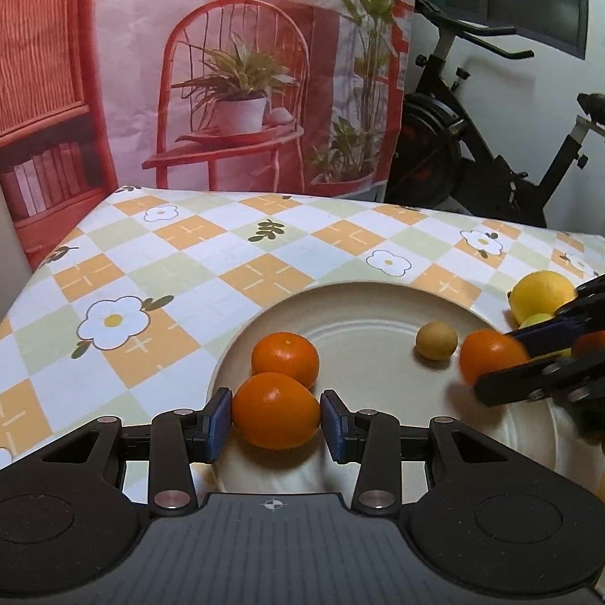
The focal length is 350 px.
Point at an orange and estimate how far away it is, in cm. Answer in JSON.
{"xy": [274, 412], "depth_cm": 13.9}
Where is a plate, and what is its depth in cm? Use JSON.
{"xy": [362, 326], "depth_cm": 22.6}
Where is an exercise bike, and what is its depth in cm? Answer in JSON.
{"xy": [429, 171], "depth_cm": 117.9}
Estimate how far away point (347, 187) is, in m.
1.101
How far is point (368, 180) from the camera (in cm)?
114.8
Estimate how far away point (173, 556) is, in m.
0.044
